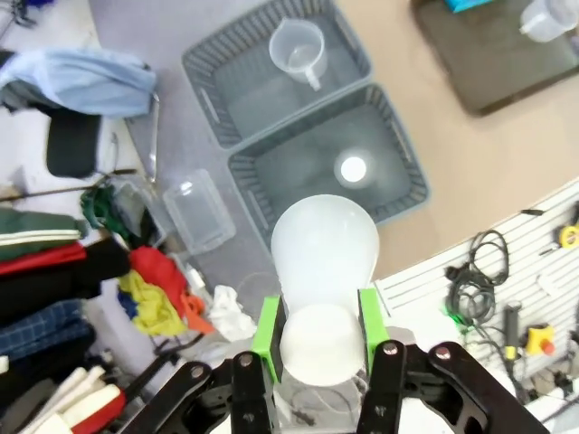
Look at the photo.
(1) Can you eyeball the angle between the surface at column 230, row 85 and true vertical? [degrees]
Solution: 89
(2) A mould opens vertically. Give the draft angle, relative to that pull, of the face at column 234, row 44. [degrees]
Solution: 3
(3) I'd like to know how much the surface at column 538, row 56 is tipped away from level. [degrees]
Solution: 1
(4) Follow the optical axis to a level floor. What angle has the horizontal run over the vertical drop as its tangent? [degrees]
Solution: 16
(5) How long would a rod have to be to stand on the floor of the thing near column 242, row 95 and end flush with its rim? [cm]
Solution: 11
